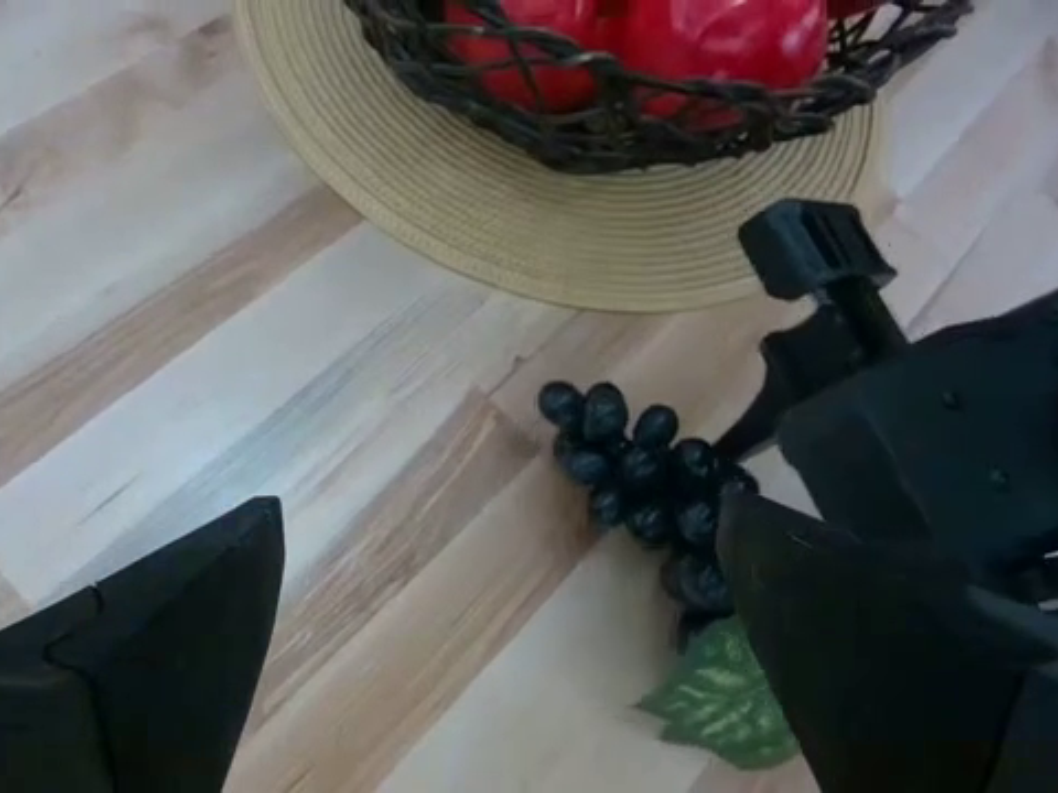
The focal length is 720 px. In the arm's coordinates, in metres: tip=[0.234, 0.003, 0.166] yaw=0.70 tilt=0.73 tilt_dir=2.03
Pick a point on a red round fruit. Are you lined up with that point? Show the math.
Red round fruit: at (691, 40)
Spot straight below the gripper: (367, 613)
Offset right in the image ≈ 0.105 m
Offset up in the image ≈ 0.205 m
Image right, in the arm's axes = (cos(yaw), sin(yaw)) = (cos(0.70), sin(0.70)) = (0.765, 0.644)
Image up, in the arm's axes = (-sin(yaw), cos(yaw)) = (-0.644, 0.765)
Move = offset right × image right + offset up × image up = 0.105 × (0.765, 0.644) + 0.205 × (-0.644, 0.765) = (-0.052, 0.224) m
Goal = tip + move = (0.234, 0.003) + (-0.052, 0.224) = (0.182, 0.227) m
Distance to move = √((-0.052)² + 0.224²) = 0.230 m
Lined up (within 0.02 m)? 0.230 ≥ 0.02, so no
